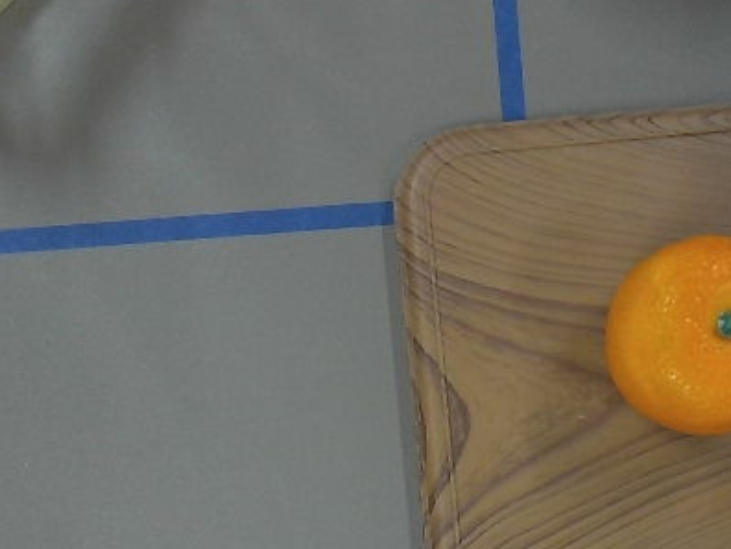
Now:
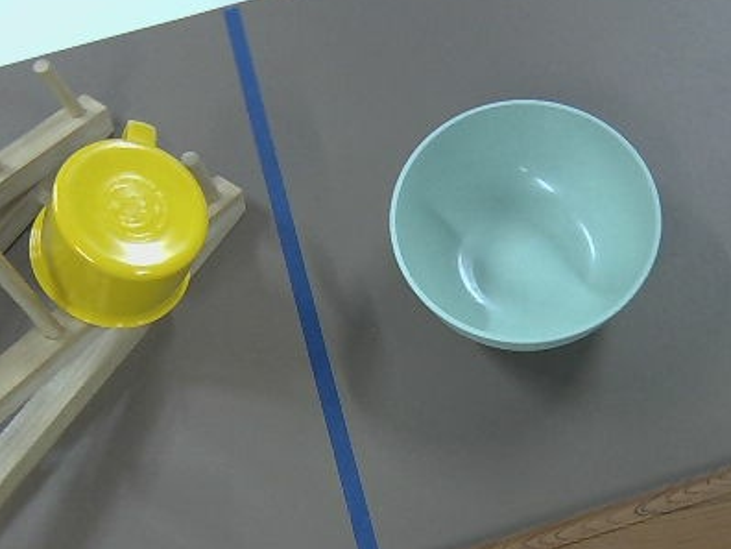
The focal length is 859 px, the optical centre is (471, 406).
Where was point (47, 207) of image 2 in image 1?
out of view
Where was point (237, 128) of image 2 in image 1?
out of view
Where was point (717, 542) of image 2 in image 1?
out of view
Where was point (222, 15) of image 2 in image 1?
out of view
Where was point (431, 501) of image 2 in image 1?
[598, 50]
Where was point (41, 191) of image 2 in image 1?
out of view
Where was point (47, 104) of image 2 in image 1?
out of view
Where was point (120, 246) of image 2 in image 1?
out of view
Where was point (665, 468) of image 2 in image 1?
out of view
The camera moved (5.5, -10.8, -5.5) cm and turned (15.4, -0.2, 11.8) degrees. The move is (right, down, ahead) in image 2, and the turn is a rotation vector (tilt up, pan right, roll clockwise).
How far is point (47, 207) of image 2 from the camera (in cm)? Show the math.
Same point in image 1: out of view, so can't triangulate
Estimated depth ≈ 38.7 cm
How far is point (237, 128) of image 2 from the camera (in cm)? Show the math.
Same point in image 1: out of view, so can't triangulate
Estimated depth ≈ 52.2 cm
